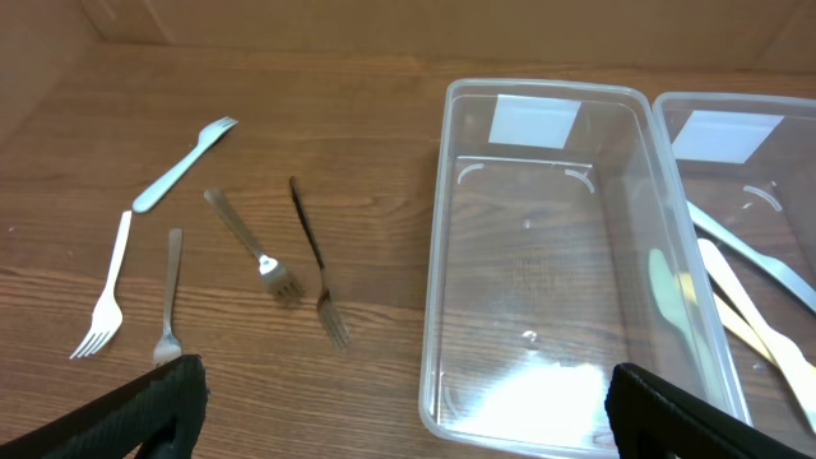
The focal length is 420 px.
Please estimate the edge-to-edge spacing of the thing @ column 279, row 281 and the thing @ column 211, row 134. 4.0 centimeters.
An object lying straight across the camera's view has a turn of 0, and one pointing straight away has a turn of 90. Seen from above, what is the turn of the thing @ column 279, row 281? 51 degrees.
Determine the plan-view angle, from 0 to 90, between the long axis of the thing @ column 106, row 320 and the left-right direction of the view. 86 degrees.
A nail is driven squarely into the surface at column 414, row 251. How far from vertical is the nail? 0 degrees.
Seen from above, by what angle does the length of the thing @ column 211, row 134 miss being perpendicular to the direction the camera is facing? 62 degrees.
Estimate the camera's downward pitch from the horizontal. 57 degrees.
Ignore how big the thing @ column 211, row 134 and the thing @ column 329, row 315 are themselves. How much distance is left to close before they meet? 11.8 centimeters.
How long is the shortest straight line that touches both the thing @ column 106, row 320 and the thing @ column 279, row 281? 7.2 centimeters.
